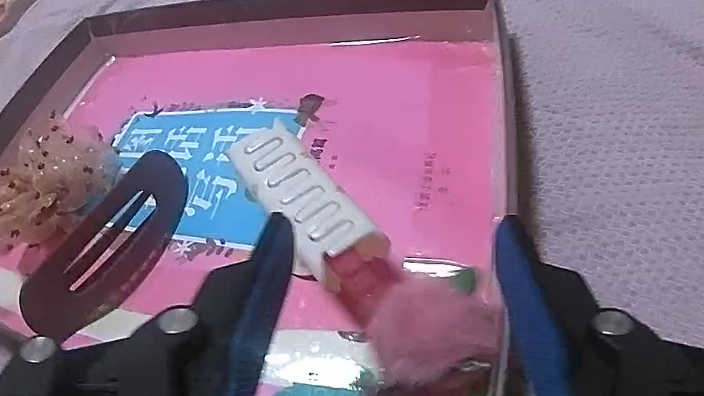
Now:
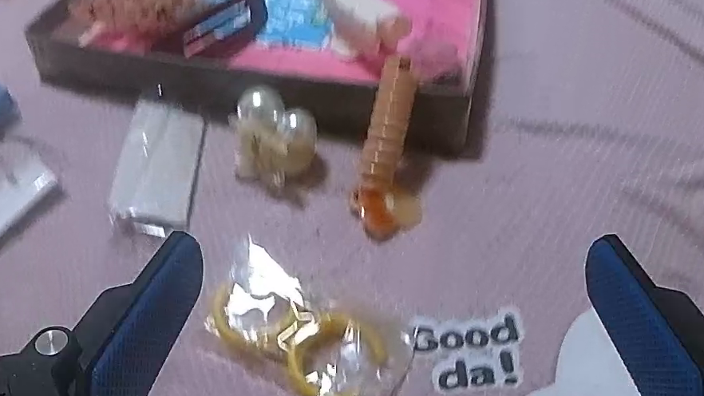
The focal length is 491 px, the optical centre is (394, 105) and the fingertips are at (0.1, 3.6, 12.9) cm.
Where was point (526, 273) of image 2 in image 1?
out of view
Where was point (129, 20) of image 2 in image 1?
[18, 222]
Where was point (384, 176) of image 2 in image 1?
out of view
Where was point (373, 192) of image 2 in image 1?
out of view
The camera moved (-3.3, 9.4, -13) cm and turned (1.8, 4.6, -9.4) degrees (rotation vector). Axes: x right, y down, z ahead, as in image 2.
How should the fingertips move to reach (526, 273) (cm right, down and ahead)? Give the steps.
Match in image 1: out of view, so can't triangulate
Depth by eye ≈ 20.1 cm
Right of the camera ≈ 5.8 cm
Down from the camera ≈ 7.4 cm
From the fingertips = (right, down, depth) − fingertips = (5.8, 7.4, 20.1) − (0.1, 3.6, 12.9) = (5.7, 3.8, 7.2) cm
Between the fingers? no
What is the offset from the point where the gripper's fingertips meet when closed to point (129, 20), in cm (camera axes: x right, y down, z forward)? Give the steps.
Match in image 1: (18, 222)
Lens distortion: too large to triangulate
Depth by eye ≈ 30.0 cm
Right of the camera ≈ -18.3 cm
Down from the camera ≈ -5.9 cm
From the fingertips = (right, down, depth) − fingertips = (-18.3, -5.9, 30.0) − (0.1, 3.6, 12.9) = (-18.4, -9.5, 17.1) cm
Between the fingers? no
